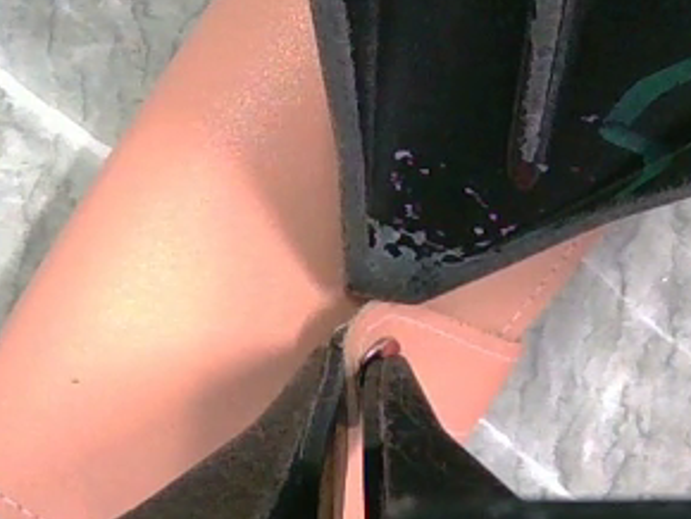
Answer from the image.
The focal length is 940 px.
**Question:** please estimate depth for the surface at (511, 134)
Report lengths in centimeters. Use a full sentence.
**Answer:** The surface at (511, 134) lies at roughly 11.3 centimeters from the camera.

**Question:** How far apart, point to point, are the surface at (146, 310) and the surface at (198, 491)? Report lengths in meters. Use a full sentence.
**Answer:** The estimated distance from the surface at (198, 491) to the surface at (146, 310) is 0.076 meters.

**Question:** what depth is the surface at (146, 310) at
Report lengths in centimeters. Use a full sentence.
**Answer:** The depth of the surface at (146, 310) is 16.2 centimeters.

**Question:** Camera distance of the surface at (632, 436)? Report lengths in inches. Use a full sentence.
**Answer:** The surface at (632, 436) lies at roughly 8.1 inches from the camera.

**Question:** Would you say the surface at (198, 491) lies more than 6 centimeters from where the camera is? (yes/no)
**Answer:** yes

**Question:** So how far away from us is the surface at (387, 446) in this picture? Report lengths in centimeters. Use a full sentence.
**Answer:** The surface at (387, 446) is at a depth of 10.1 centimeters.

